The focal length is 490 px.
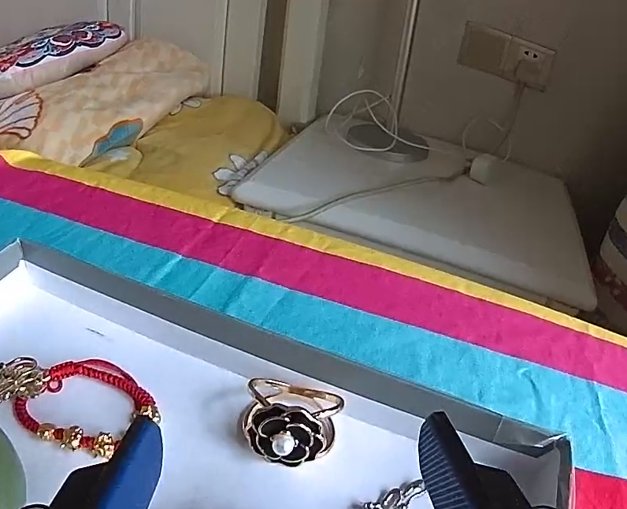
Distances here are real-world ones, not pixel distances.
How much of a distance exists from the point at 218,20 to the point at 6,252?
2.755 ft

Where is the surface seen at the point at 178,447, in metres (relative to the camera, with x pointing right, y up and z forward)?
(-0.054, -0.077, 0.179)

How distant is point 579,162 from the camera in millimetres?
854

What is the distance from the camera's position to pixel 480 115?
0.883 m

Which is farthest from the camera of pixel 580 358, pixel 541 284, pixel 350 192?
pixel 350 192

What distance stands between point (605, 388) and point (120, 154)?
2.486ft

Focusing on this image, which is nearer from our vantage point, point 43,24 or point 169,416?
point 169,416

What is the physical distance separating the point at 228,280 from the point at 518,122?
0.790 metres

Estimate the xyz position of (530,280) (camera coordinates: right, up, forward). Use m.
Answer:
(0.283, -0.029, 0.589)

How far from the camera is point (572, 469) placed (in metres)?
0.155

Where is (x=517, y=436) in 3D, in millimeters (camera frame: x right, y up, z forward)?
(84, -72, 175)

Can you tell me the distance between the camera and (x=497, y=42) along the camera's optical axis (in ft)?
2.632

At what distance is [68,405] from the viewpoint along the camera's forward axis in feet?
0.610

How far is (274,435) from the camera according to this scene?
17.2 centimetres

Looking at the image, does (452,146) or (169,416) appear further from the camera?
(452,146)

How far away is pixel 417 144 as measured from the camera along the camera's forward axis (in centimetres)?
85.5

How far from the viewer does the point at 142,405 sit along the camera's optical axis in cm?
19.0

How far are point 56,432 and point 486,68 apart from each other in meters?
0.902

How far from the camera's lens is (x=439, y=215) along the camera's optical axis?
0.671 m

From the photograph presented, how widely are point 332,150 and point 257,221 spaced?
0.509 metres

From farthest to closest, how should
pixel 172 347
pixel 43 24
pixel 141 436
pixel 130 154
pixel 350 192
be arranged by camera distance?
pixel 43 24
pixel 130 154
pixel 350 192
pixel 172 347
pixel 141 436

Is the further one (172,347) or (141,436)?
(172,347)

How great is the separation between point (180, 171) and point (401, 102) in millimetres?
417
